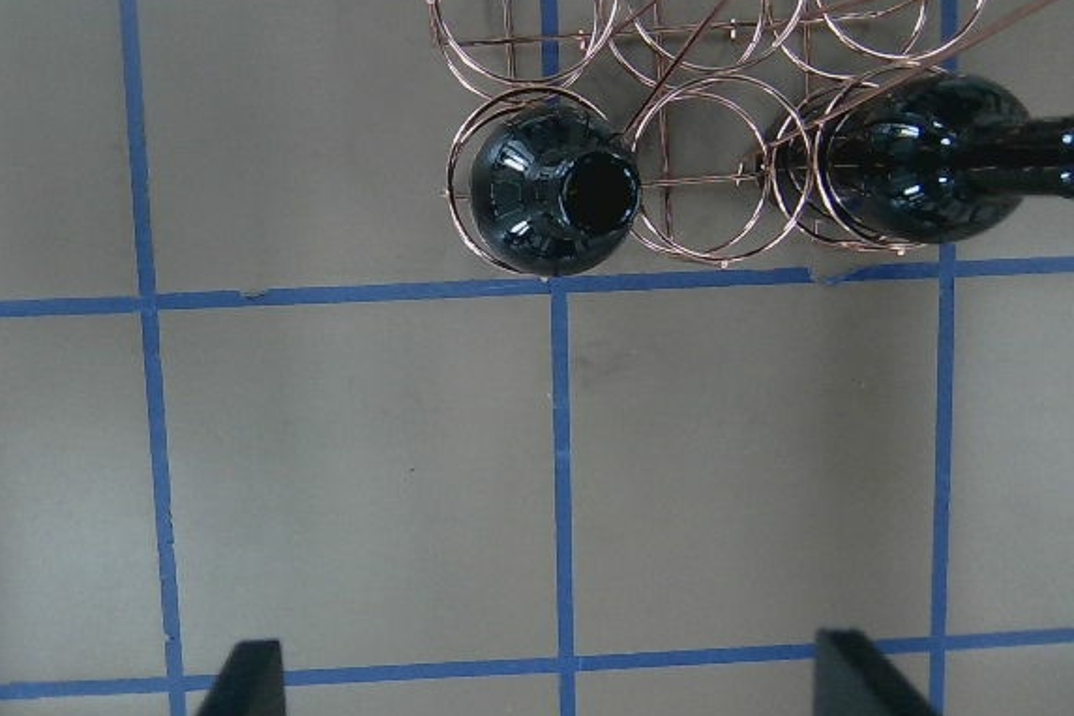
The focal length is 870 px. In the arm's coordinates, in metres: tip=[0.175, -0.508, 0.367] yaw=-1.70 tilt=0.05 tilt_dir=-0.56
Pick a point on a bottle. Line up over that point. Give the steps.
Bottle: pixel (555, 179)
Going straight down, the gripper lands at: (488, 399)
Offset right in the image ≈ 0.015 m
Offset up in the image ≈ 0.102 m
Image right, in the arm's axes = (cos(yaw), sin(yaw)) = (cos(-1.70), sin(-1.70)) = (-0.129, -0.992)
Image up, in the arm's axes = (-sin(yaw), cos(yaw)) = (0.992, -0.129)
Move = offset right × image right + offset up × image up = 0.015 × (-0.129, -0.992) + 0.102 × (0.992, -0.129) = (0.099, -0.028) m
Target = tip + move = (0.175, -0.508) + (0.099, -0.028) = (0.274, -0.536) m
Distance to move = √(0.099² + (-0.028)²) = 0.103 m
Lined up already (within 0.02 m)? 0.103 ≥ 0.02, so no
